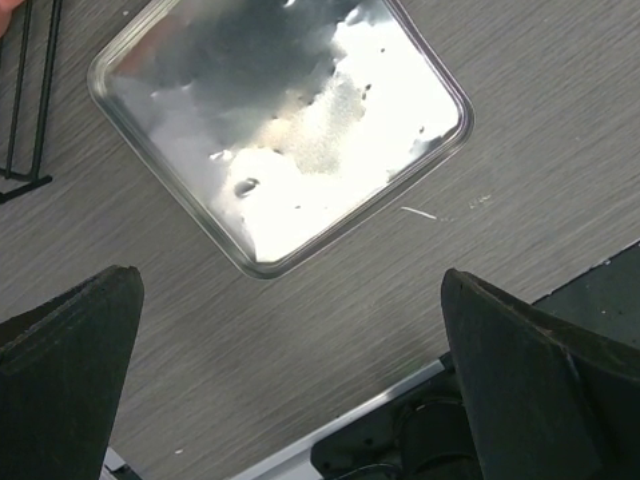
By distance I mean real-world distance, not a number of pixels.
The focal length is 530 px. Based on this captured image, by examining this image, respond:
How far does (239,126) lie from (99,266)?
148mm

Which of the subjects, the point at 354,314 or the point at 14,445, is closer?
the point at 14,445

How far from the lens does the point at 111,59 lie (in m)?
0.32

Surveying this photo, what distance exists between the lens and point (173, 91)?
1.077 ft

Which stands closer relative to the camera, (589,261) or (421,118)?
(421,118)

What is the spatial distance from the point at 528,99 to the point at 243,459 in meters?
0.34

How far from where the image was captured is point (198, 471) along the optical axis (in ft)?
1.43

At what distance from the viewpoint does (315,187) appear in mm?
346

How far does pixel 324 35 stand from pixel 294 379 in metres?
0.24

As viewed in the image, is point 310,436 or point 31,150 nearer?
point 31,150

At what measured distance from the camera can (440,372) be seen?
0.39 meters

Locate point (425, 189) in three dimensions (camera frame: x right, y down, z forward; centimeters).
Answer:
(6.8, -3.3, 34.3)

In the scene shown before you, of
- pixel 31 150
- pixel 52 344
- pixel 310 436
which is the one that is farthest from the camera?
pixel 310 436

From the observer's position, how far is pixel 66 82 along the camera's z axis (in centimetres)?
33.0

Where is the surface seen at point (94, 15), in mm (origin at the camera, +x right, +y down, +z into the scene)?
(-142, -141, 315)

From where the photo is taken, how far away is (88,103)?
0.34m

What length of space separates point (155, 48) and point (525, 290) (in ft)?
0.96

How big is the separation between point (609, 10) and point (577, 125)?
0.220 ft

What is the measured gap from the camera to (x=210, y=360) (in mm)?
398

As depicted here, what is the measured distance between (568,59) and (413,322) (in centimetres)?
19.7

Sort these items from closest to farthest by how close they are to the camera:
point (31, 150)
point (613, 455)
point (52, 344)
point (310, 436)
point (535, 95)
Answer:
1. point (613, 455)
2. point (52, 344)
3. point (535, 95)
4. point (31, 150)
5. point (310, 436)

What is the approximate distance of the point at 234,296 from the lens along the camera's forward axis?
378mm

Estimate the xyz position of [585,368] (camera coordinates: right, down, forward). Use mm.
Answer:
(40, 19, 80)
